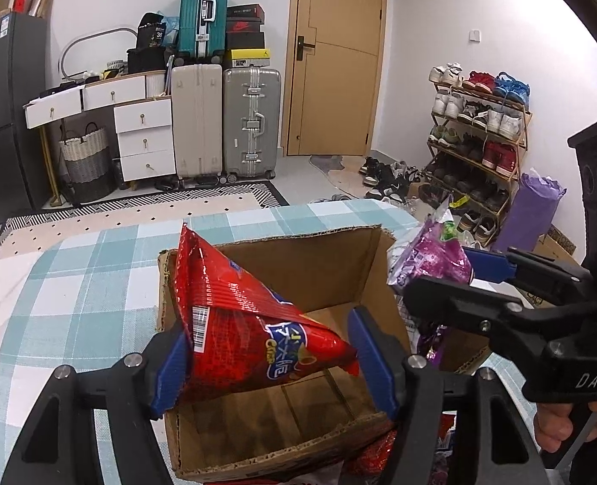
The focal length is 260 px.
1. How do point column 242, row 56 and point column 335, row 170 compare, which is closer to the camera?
point column 242, row 56
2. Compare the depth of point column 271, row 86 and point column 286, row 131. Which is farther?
point column 286, row 131
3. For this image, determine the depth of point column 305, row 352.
0.11m
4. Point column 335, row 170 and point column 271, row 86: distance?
1.07m
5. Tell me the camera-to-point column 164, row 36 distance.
1.39m
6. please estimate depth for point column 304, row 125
2.77m
